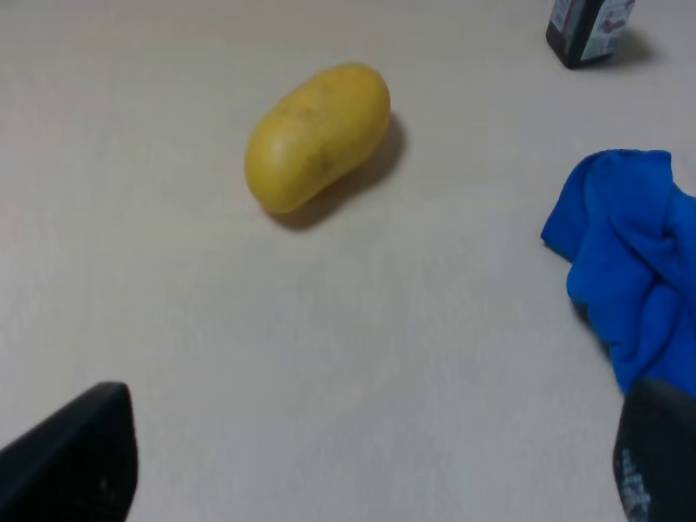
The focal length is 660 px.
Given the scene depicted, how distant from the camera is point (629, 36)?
532mm

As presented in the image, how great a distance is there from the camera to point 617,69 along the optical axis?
0.51 meters

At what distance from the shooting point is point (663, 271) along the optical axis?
0.36 m

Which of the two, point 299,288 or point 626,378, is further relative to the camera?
point 299,288

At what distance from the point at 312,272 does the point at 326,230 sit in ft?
0.11

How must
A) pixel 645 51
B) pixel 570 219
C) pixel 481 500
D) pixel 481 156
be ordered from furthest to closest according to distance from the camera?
pixel 645 51, pixel 481 156, pixel 570 219, pixel 481 500

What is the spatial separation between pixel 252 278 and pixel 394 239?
0.311 feet

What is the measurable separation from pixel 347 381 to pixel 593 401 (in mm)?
138

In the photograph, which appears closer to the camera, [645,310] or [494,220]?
[645,310]

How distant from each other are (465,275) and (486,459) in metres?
0.11

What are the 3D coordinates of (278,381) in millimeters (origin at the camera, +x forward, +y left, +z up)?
(380, 39, -71)

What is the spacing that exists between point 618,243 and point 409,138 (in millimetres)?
168

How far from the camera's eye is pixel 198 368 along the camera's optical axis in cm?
38.5

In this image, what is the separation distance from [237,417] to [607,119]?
33.6 cm

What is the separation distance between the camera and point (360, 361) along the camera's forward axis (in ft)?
1.27

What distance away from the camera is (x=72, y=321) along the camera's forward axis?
40.1cm

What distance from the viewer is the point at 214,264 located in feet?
1.38

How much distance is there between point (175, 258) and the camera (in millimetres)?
424

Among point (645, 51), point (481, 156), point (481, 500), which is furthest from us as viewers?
point (645, 51)

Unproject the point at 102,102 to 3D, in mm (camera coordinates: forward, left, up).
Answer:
(496, 181, 115)

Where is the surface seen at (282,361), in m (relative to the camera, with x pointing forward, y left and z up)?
(0.387, 0.038, -0.061)

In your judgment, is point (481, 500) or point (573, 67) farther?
point (573, 67)

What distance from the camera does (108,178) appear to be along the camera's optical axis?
0.46m
